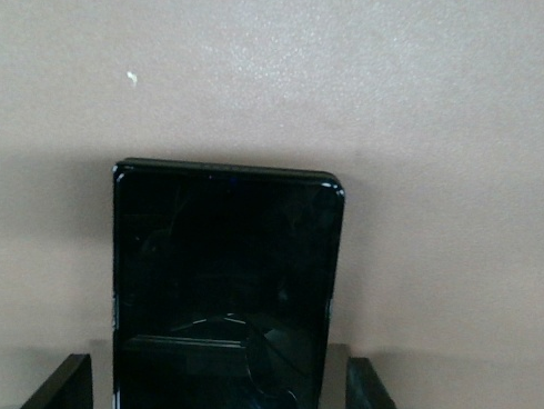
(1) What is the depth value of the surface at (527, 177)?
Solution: 5.6 inches
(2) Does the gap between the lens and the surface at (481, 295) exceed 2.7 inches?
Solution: yes
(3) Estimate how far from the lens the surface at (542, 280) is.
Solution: 5.9 inches
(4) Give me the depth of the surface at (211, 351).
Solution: 5.3 inches
